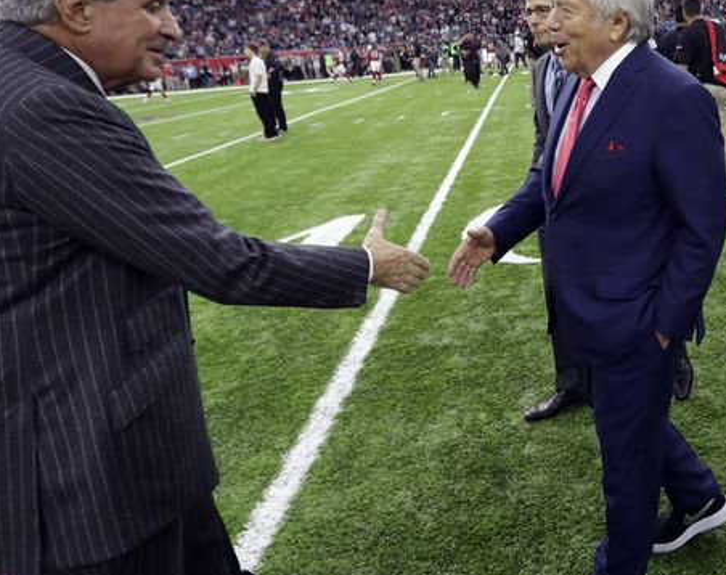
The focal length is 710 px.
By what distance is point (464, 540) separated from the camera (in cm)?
298

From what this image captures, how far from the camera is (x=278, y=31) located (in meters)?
52.2

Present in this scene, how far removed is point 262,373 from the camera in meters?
4.72

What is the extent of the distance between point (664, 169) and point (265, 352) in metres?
3.53

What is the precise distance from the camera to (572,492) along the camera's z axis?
3231mm

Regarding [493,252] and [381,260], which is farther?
[493,252]

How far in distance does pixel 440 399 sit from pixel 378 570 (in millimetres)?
1456

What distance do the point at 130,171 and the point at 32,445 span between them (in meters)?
0.59

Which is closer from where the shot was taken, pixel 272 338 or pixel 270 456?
pixel 270 456

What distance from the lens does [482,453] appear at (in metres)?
3.58

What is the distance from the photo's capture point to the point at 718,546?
2.81 m

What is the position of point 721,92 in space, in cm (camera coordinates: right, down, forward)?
(411, -224, 814)

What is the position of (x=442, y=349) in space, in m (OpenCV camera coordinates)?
(0.54, 0.42, 4.84)

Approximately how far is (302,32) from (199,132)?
36.5 metres

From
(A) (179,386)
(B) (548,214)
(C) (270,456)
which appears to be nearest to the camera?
(A) (179,386)

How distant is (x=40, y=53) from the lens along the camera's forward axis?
1.43m

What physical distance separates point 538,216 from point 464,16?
55.1 meters

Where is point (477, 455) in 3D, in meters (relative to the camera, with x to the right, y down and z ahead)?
(0.58, 0.84, 3.57)

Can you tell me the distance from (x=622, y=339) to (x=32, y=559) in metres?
1.67

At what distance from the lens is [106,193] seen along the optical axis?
1.37 m

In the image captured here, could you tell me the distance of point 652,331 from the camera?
2.12 m

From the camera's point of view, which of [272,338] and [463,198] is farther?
[463,198]

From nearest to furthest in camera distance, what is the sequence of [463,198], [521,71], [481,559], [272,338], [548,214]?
[548,214]
[481,559]
[272,338]
[463,198]
[521,71]
